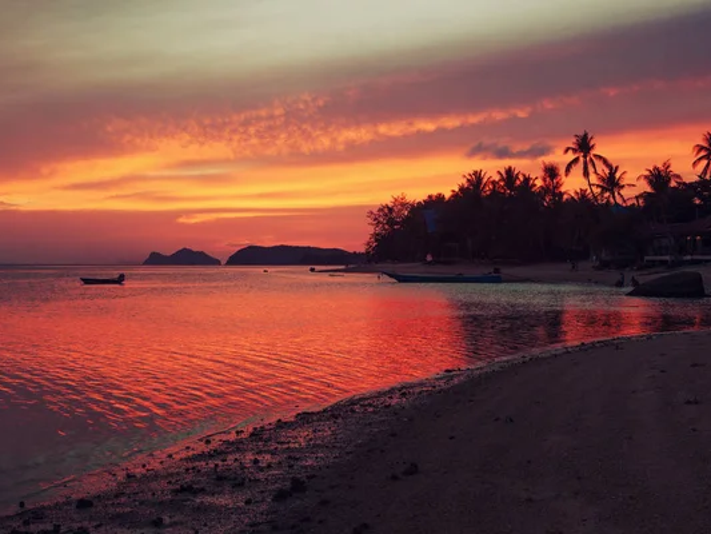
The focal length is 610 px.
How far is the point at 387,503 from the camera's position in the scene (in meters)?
6.99

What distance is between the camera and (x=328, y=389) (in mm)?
16408

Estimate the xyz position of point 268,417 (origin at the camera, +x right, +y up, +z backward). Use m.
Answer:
(-1.90, -3.28, -13.40)

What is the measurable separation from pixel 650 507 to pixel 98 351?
23.1 m

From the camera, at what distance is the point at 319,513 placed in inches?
273

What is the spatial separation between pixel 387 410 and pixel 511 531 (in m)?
6.63

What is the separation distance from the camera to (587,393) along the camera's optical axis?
37.1 ft

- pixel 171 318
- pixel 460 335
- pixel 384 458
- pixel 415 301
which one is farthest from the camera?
pixel 415 301

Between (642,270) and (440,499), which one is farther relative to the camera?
(642,270)

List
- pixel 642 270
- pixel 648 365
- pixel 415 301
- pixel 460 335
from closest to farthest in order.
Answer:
pixel 648 365 < pixel 460 335 < pixel 415 301 < pixel 642 270

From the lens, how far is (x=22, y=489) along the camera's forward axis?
9.30 metres

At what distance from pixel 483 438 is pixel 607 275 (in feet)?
242

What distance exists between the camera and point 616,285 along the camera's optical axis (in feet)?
214

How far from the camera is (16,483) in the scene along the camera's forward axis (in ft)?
31.4

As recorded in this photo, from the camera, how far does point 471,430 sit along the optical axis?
32.2 feet

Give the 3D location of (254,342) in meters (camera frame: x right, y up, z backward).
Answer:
(-4.40, -3.28, -26.64)

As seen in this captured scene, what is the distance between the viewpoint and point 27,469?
10.3 meters

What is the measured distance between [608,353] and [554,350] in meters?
4.90

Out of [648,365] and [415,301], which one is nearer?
[648,365]

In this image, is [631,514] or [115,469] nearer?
[631,514]

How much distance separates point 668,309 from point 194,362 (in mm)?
30927

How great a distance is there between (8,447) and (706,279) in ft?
194

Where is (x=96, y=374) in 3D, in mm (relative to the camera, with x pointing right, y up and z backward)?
(-8172, -3395, -19385)
